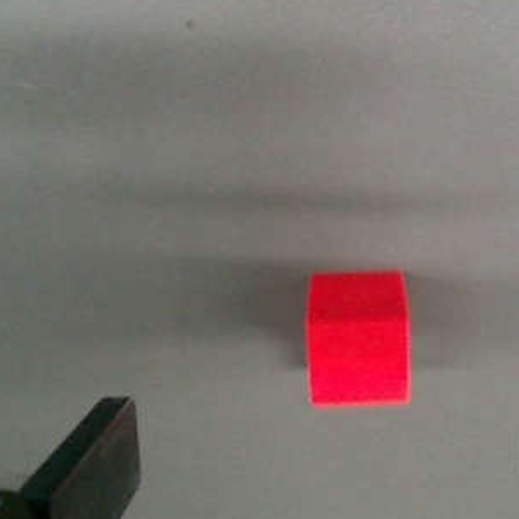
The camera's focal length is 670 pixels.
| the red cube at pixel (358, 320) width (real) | 3 centimeters. |
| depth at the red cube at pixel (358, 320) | 23 centimeters. |
